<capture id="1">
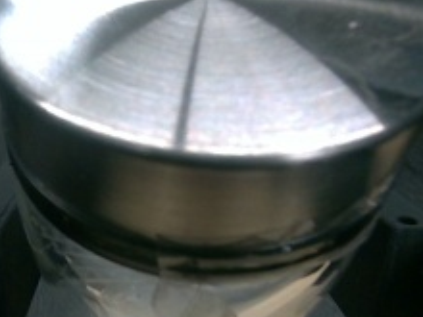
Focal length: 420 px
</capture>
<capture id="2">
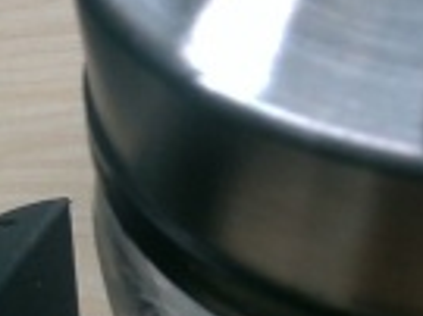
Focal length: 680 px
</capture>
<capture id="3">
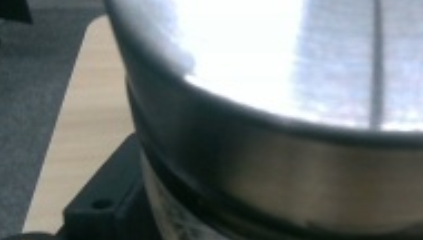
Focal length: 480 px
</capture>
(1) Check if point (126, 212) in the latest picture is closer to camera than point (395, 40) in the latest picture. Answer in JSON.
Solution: {"answer": false}
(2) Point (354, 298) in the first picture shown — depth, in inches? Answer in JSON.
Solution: {"answer_in": 3.4}
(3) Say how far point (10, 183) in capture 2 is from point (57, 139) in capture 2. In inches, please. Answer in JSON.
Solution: {"answer_in": 0.6}
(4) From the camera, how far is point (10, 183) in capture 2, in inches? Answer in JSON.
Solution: {"answer_in": 6.2}
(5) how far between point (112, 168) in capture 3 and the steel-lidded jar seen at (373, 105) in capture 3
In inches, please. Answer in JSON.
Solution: {"answer_in": 2.1}
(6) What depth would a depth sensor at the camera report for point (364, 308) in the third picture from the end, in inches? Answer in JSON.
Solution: {"answer_in": 3.3}
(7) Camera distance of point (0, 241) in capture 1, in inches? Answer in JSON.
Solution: {"answer_in": 2.6}
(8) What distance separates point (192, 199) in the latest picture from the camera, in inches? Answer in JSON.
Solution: {"answer_in": 2.3}
